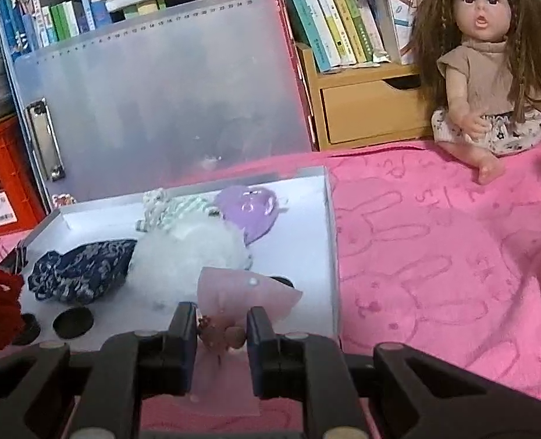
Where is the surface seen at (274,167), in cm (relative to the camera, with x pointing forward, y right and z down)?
(49.6, 0.5, -6.0)

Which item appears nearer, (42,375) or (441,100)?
(42,375)

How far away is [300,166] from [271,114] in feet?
0.232

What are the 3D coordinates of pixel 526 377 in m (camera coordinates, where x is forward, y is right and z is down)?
(0.201, 0.146, 0.088)

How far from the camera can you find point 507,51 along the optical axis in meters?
0.410

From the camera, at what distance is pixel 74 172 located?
48.4cm

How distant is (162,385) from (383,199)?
345 millimetres

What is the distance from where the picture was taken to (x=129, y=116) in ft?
1.591

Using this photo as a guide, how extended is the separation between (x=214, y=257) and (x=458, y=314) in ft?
0.557

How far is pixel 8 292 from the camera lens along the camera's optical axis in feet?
0.702

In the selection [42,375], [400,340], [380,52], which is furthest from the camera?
[380,52]

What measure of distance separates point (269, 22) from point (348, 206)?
0.229 metres

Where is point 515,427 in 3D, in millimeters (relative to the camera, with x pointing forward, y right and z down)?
(56, 40, 33)

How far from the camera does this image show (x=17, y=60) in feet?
1.417

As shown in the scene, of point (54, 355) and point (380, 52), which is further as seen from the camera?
point (380, 52)

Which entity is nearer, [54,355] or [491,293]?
[54,355]

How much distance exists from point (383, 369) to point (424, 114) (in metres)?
0.498

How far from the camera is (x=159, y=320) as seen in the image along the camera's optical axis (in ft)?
0.991

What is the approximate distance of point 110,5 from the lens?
45.2 cm

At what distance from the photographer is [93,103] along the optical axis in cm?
47.2

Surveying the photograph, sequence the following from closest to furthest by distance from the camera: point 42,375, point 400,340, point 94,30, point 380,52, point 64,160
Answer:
point 42,375 < point 400,340 < point 94,30 < point 64,160 < point 380,52

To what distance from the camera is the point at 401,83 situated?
51.0 cm

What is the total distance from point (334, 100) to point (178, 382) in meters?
0.470
